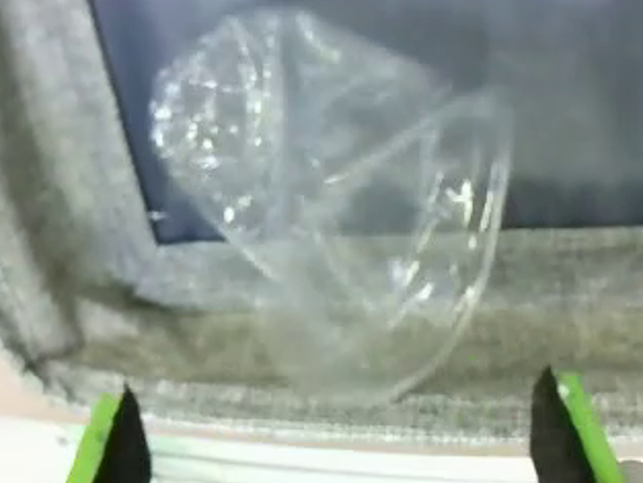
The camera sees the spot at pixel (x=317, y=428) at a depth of 24.0 centimetres.
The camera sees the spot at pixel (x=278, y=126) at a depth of 26.9 centimetres.
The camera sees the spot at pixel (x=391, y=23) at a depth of 24.1 centimetres.
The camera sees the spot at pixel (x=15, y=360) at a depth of 26.4 centimetres.
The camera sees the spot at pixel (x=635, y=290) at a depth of 25.8 centimetres.
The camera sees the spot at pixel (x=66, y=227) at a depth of 29.1 centimetres.
